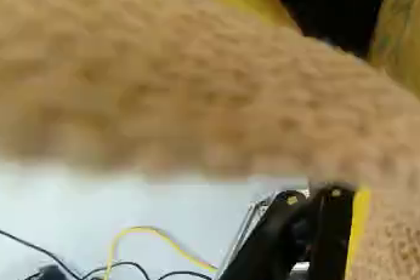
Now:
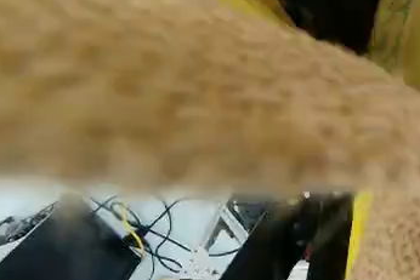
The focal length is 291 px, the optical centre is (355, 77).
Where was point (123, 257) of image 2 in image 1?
out of view
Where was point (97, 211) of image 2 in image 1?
out of view
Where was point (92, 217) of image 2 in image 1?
out of view
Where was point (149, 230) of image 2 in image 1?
out of view
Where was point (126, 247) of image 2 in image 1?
out of view
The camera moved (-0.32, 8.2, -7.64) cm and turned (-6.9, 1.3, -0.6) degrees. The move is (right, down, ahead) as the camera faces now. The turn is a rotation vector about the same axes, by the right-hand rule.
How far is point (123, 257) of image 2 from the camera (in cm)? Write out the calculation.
Match in image 1: out of view, so can't triangulate
Depth by eye ≈ 123.7 cm
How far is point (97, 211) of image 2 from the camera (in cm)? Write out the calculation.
Match in image 1: out of view, so can't triangulate
Depth by eye ≈ 119.0 cm
